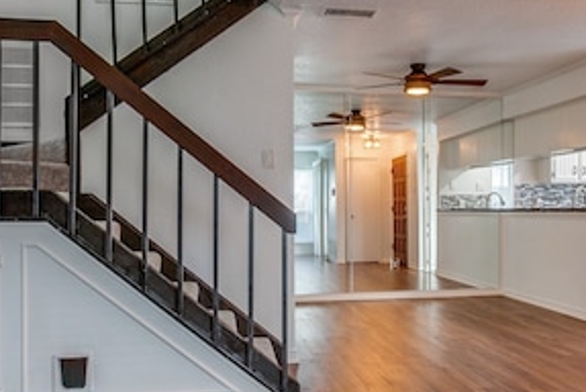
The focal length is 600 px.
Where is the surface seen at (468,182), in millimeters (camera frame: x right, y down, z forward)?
(2241, -165, 7395)

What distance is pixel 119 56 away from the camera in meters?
4.33

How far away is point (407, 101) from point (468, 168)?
1.18m

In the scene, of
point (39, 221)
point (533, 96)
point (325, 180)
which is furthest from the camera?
point (325, 180)

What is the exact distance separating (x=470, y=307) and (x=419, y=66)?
252cm

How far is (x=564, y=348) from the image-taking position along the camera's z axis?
4242mm

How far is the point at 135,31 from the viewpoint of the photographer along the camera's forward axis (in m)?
4.36

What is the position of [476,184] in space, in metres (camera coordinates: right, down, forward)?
(2.30, -0.14, 7.26)

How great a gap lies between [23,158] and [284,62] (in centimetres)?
179

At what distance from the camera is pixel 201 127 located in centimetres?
405

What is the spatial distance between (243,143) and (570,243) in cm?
339

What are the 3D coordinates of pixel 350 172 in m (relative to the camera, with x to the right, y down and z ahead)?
(0.80, -0.31, 8.02)

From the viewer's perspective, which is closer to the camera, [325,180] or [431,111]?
[431,111]

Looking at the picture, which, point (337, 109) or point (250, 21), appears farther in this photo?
point (337, 109)

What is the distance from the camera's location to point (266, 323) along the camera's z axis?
407 cm

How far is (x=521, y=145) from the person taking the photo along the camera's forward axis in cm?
641

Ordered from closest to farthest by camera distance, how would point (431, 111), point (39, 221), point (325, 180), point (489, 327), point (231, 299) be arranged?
1. point (39, 221)
2. point (231, 299)
3. point (489, 327)
4. point (431, 111)
5. point (325, 180)

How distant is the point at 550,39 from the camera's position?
467 cm

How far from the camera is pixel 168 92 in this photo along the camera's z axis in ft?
13.2

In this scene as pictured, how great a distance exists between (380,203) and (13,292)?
284 inches

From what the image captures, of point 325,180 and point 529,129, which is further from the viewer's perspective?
point 325,180

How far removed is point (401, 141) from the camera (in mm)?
9055

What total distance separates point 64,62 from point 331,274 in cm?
518
